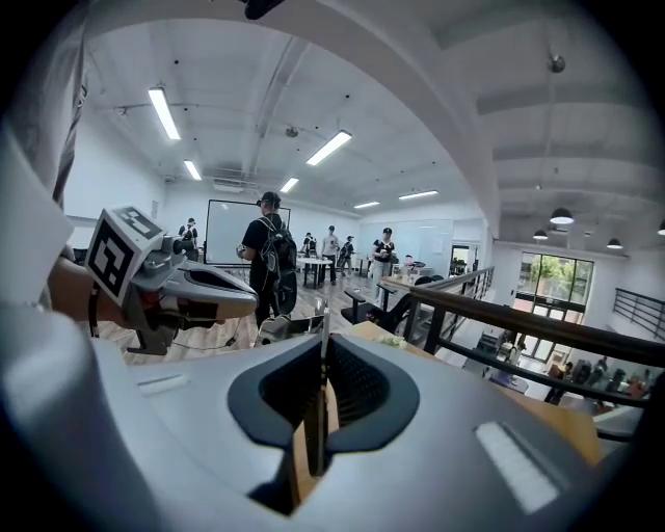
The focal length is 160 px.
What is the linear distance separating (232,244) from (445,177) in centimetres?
584.5

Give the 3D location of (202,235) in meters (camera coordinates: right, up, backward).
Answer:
(-4.310, 0.855, -4.400)

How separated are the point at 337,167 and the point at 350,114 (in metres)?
2.20

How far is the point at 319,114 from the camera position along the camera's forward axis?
2.37 m

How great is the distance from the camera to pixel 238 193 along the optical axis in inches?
189.50

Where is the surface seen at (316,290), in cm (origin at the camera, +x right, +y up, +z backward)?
(-35.7, -77.4, -403.0)

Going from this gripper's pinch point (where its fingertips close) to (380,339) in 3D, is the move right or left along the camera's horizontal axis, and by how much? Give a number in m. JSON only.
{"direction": "right", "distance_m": 0.221}

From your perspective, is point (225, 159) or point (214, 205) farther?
point (225, 159)

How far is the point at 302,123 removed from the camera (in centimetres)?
259.8

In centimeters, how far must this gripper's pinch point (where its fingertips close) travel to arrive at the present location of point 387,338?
61.8

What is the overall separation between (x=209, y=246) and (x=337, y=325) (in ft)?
7.32

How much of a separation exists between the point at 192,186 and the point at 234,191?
1.51 metres

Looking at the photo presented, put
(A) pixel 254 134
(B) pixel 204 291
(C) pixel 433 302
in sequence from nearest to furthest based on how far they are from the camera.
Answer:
(B) pixel 204 291 → (C) pixel 433 302 → (A) pixel 254 134

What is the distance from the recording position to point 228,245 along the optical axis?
6.716 feet

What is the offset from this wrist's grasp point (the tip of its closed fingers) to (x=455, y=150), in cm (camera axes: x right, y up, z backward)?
(116.7, 107.6, -92.9)

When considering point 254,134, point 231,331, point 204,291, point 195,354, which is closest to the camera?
point 204,291

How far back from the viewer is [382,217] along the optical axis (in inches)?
244.52

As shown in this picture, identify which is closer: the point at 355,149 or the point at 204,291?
the point at 204,291

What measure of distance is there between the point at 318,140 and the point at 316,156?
3.625 ft

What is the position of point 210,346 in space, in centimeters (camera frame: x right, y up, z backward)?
(-141.3, -101.5, -145.2)

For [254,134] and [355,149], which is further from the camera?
[355,149]

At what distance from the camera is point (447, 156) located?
3023 mm

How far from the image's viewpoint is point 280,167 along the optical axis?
14.719ft

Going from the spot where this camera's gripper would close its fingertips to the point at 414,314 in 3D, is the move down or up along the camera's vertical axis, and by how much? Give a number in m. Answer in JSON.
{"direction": "down", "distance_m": 0.248}

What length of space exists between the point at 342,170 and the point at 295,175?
5.353ft

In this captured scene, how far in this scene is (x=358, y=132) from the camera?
2852 millimetres

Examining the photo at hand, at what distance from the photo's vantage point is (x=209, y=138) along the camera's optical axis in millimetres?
2525
